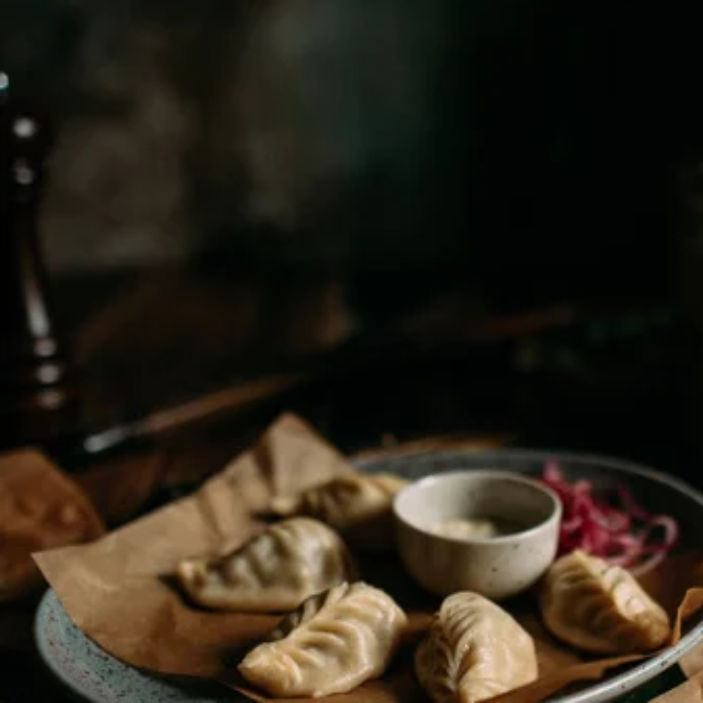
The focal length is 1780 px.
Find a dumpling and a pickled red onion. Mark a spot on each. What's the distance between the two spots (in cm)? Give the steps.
Dumpling: pixel (270, 568), depth ≈ 74.4 cm
Pickled red onion: pixel (610, 524), depth ≈ 80.2 cm
Gap across the image ≈ 14.9 cm
Depth gap = 80.2 - 74.4 = 5.8 cm
Total distance = √(gap across the image² + depth gap²) = √(14.9² + 5.8²) = 16.0 cm
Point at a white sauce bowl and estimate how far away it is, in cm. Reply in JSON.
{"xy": [476, 553], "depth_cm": 72.6}
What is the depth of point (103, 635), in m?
0.703
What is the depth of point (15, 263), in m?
0.904
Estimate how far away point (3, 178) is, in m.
0.876
